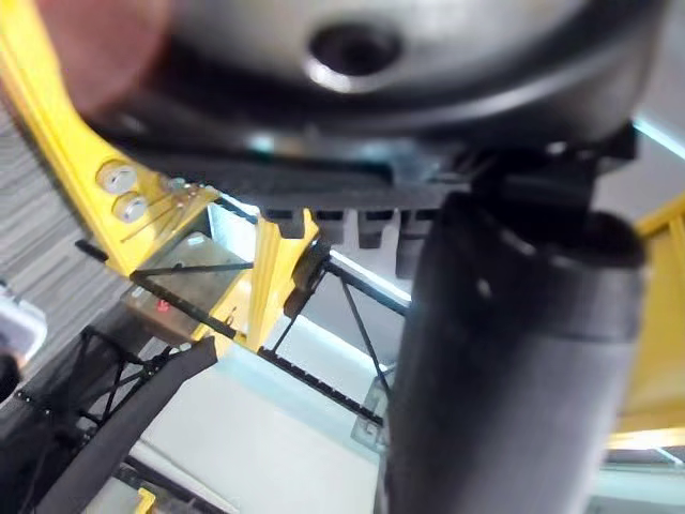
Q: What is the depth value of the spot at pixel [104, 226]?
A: 93.4 centimeters
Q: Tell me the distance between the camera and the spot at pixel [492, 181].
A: 5.0 centimeters
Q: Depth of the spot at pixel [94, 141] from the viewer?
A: 76.1 centimeters
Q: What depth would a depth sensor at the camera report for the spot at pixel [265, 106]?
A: 4.4 centimeters
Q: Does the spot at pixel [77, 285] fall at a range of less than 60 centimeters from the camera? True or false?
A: false
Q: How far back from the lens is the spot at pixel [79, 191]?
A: 80.8 centimeters
